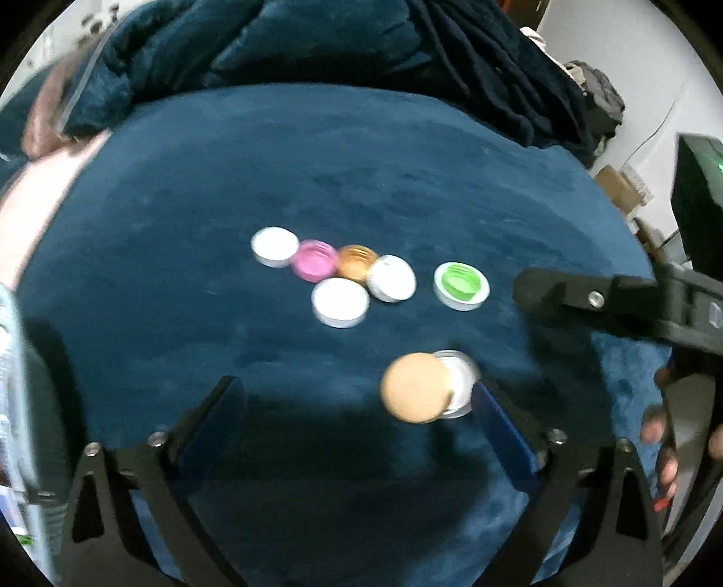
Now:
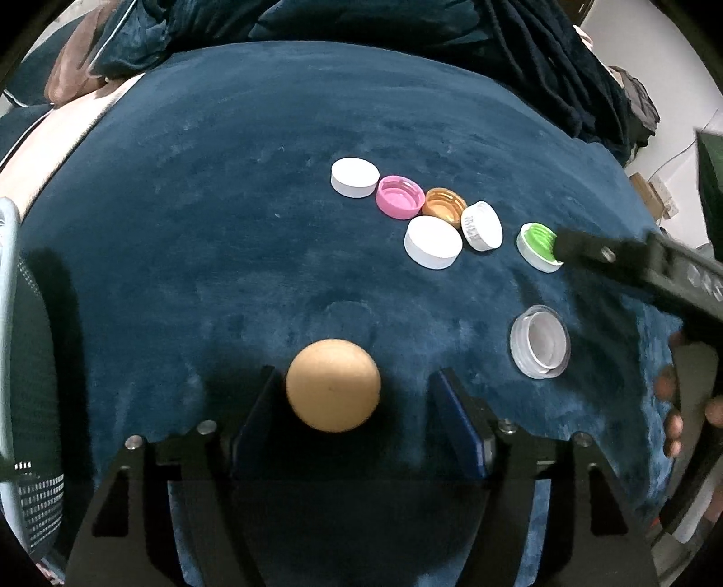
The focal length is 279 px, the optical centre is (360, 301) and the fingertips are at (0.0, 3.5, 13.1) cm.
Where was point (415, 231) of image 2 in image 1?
[322, 295]
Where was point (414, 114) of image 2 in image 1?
[344, 162]
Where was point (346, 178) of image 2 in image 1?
[266, 251]
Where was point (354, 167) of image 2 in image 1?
[274, 239]
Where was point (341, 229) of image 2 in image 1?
[263, 298]
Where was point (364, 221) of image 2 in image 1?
[283, 288]
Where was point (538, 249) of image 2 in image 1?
[452, 291]
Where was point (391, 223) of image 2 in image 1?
[306, 287]
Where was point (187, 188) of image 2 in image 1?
[145, 269]
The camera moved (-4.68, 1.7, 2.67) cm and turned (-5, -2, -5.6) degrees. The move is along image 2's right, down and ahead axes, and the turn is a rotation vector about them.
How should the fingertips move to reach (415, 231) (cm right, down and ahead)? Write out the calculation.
Match in image 1: (322, 295)
Lens distortion: small
Corrected for the turn = (322, 295) rotated by (5, 2, 5.6) degrees = (334, 267)
Disparity in x = 334 − 415 = -81 px
Pixels from centre = 334 − 360 = -26 px
Depth = (focal length × move right − pixels from centre × move ahead) / disparity = (279 × (-4.68) − (-26) × 2.67) / (-81) = (-1305.72 − (-69.42)) / (-81) = -1236.3 / (-81) = 15.3 cm
Right of the camera ≈ 3.1 cm
Down from the camera ≈ -4.0 cm
Offset = (right, down, depth) − fingertips = (3.1, -4.0, 15.3) − (0.0, 3.5, 13.1) = (3.1, -7.5, 2.2) cm
Between the fingers? no
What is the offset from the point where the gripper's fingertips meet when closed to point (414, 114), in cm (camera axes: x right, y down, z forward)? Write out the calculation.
Match in image 1: (344, 162)
Lens distortion: too large to triangulate
Estimated depth ≈ 23.3 cm
Right of the camera ≈ 5.4 cm
Down from the camera ≈ -19.0 cm
Offset = (right, down, depth) − fingertips = (5.4, -19.0, 23.3) − (0.0, 3.5, 13.1) = (5.4, -22.5, 10.2) cm
Between the fingers? no
